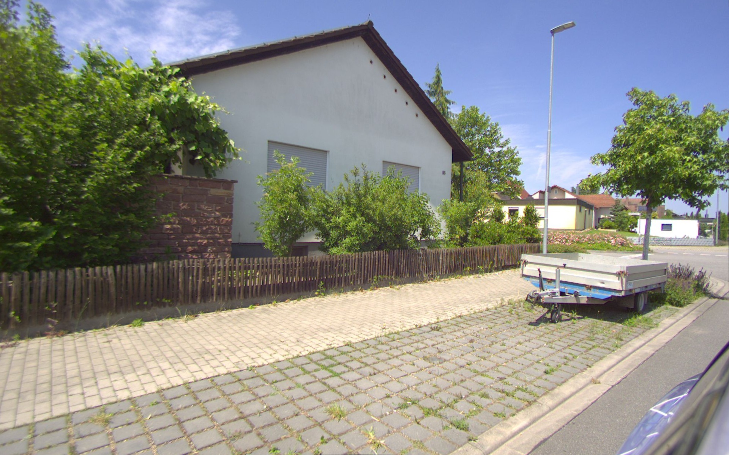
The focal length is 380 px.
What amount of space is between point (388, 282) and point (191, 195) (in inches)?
168

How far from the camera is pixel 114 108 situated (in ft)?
17.5

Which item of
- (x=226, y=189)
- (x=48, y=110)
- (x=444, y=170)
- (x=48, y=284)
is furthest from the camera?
(x=444, y=170)

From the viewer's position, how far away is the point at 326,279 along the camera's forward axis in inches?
273

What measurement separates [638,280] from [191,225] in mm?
7625

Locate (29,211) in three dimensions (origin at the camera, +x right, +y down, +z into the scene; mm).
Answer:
(-4587, -157, 5241)

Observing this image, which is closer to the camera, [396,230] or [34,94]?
[34,94]

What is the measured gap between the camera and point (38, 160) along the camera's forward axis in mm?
4525

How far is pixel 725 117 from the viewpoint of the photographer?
7741 millimetres

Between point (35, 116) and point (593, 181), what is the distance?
433 inches

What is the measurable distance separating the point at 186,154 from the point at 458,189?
1249 cm

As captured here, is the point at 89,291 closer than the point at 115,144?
Yes

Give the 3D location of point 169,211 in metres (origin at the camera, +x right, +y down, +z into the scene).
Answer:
(-3.47, -0.22, 6.88)

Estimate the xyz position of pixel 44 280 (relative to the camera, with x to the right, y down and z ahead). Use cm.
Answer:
(-360, 63, 430)

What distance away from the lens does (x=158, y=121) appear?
22.3ft

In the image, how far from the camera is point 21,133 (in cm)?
431

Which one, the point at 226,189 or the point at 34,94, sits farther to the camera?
the point at 226,189

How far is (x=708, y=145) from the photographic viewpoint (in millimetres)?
7888

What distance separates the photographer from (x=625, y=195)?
978 centimetres

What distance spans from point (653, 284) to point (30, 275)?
925 centimetres

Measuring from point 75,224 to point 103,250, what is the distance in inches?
19.4

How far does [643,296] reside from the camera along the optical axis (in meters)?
6.55

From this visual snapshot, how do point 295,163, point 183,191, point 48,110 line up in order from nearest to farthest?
point 48,110 → point 183,191 → point 295,163
